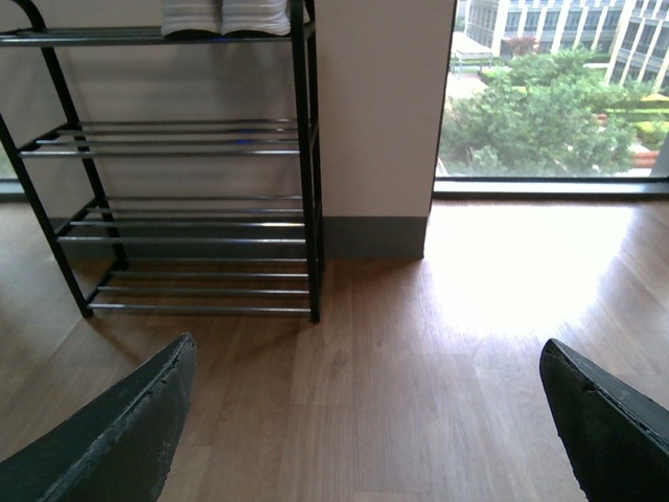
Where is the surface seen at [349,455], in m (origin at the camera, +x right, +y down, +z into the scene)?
(0.022, 0.295, 0.613)

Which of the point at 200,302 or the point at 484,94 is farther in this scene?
the point at 484,94

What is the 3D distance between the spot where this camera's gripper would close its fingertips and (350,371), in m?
0.669

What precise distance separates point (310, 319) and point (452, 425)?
33.3cm

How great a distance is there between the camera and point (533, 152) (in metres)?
1.251

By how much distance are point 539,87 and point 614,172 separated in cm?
38.8

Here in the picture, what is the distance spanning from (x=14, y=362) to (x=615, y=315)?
1.187 metres

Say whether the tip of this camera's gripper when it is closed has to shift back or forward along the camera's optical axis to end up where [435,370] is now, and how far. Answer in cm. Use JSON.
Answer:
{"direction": "forward", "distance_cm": 64.1}

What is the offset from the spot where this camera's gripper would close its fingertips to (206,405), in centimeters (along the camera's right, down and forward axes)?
(-22.1, 22.6, 58.9)

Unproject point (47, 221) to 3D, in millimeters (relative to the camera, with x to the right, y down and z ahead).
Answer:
(-540, -66, 776)

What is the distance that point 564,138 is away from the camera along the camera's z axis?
4.010 ft

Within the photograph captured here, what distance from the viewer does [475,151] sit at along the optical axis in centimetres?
125.4

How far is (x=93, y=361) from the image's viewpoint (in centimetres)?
76.6

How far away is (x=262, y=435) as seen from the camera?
643 mm

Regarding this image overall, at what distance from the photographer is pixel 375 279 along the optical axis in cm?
97.5

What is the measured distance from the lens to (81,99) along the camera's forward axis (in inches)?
31.45

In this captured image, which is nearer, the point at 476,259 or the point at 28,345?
the point at 28,345

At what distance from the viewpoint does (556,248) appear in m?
1.077

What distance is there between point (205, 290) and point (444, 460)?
579 mm

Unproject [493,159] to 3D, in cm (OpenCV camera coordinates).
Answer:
(48.6, -29.5, 126.8)

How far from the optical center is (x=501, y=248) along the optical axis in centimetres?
108.1

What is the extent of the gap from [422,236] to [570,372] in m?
0.933

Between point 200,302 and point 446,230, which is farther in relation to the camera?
point 446,230

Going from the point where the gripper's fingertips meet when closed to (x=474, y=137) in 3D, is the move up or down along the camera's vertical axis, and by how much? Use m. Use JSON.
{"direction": "up", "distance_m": 0.374}

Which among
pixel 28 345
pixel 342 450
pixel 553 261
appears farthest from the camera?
pixel 553 261

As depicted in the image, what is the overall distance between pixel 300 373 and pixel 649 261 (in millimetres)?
908

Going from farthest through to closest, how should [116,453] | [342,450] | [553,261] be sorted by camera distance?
[553,261] > [342,450] > [116,453]
